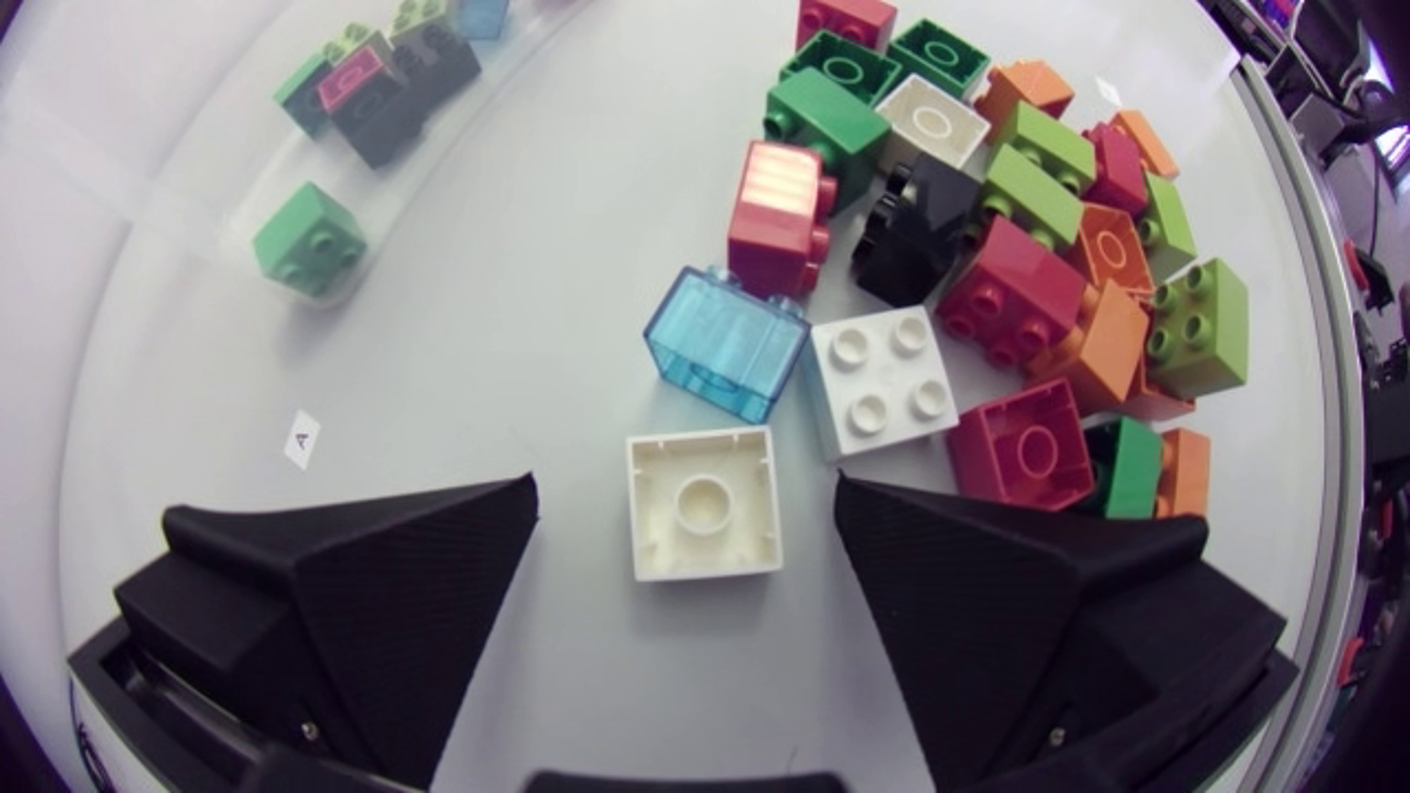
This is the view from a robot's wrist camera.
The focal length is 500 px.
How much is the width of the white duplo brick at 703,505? Close to 31 mm.
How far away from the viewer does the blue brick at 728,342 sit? 103 mm from the camera.
